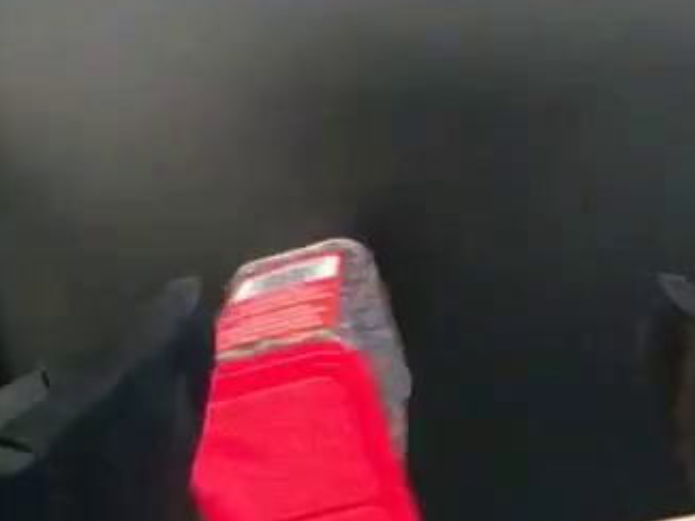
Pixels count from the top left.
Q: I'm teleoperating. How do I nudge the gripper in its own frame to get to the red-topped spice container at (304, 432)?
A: Left 2.4 centimetres, down 5.4 centimetres and forward 3.9 centimetres.
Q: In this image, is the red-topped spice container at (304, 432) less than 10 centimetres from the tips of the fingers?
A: Yes.
